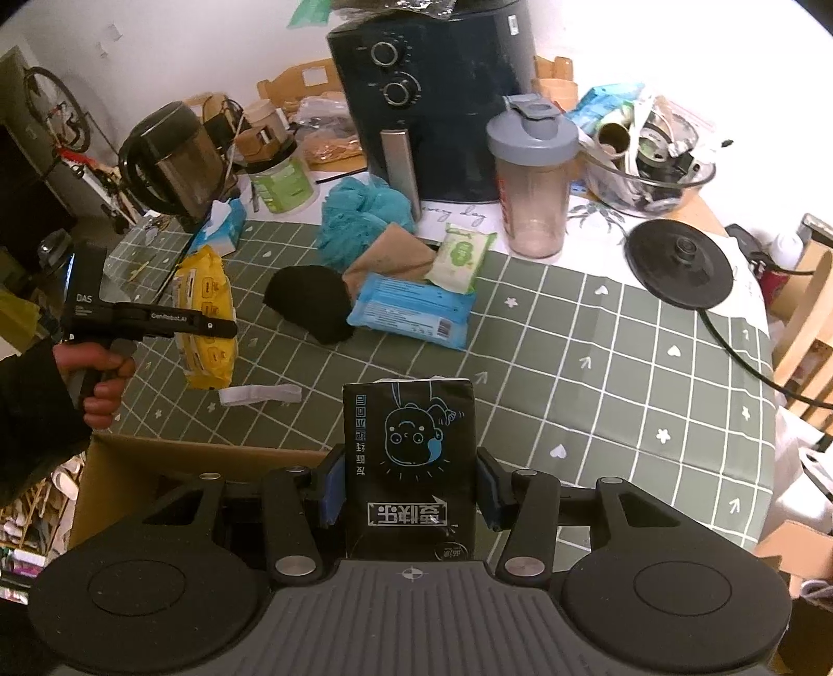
Question: Does the small green wipes pack at [461, 255] exceed the width that fits between gripper fingers opened to 0.1 meters? Answer yes or no.
Answer: No

Question: When the black cloth at [312, 301] is moved to the cardboard box at [172, 458], does it go right or left in the photo?
Answer: Left

Question: Someone wants to drag the small green wipes pack at [461, 255] to the black cloth at [312, 301]. Do they drag it right or left in the picture?
Answer: Left

Question: Is the cardboard box at [172, 458] positioned on the right or on the left of the black tissue pack at [411, 442], as seen in the image?
Answer: Left

Question: To head to the cardboard box at [172, 458], should the blue wipes pack at [411, 311] move down or up in the image?
Answer: Down

Question: Look at the blue wipes pack at [411, 311]. Is the cardboard box at [172, 458] farther from the camera than that, or closer?
Answer: Closer

